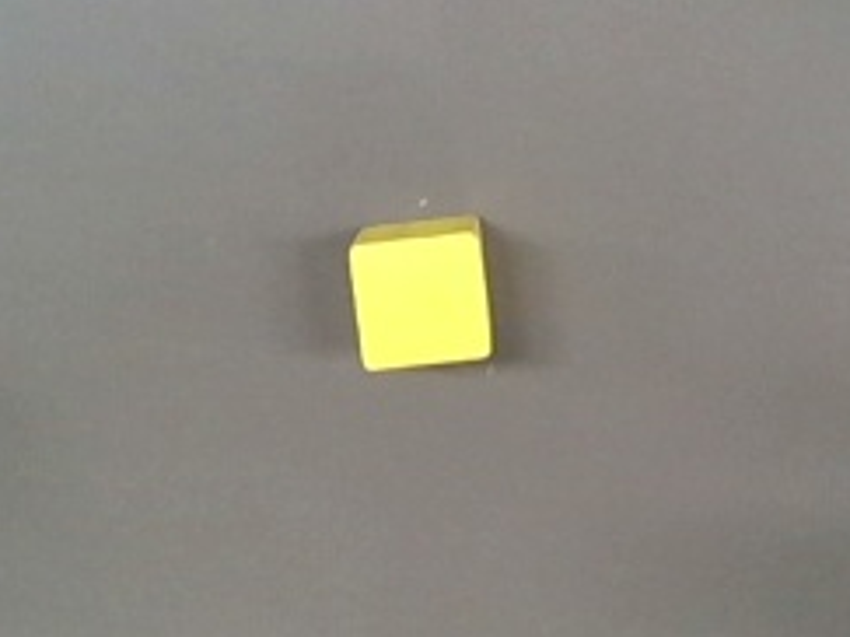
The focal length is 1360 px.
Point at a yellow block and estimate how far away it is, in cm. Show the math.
Location: (418, 271)
Edge pixels: (413, 221), (427, 364)
Span in pixels = √((427 - 413)² + (364 - 221)²) = 144 px
Actual span ≈ 5.5 cm
Depth = focal length × actual span / span in pixels = 1360 × 5.5 / 144 = 51.9 cm
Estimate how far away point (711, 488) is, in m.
0.577
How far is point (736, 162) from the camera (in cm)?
55.4
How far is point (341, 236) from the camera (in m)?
0.564
